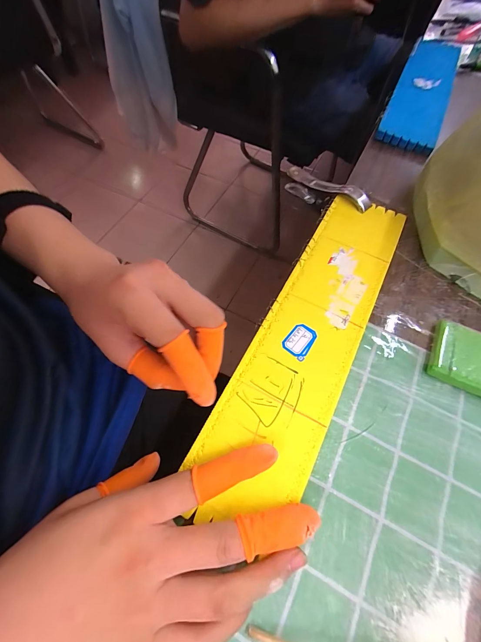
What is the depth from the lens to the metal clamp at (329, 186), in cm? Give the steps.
Edges: (289, 167), (371, 205)
Physical span across the view: about 11.2 cm
Span in pixels = sqrt((371 - 289)^2 + (205 - 167)^2) = 90 px
Focal length: about 290 px
Depth = focal length * physical span / span in pixels = 290 * 11.2 / 90 = 36.1 cm
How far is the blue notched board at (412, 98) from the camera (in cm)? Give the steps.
Edges: (436, 41), (402, 149)
Physical span across the view: about 18.7 cm
Span in pixels = sqrt((436 - 402)^2 + (149 - 41)^2) = 113 px
Depth = focal length * physical span / span in pixels = 290 * 18.7 / 113 = 48.0 cm
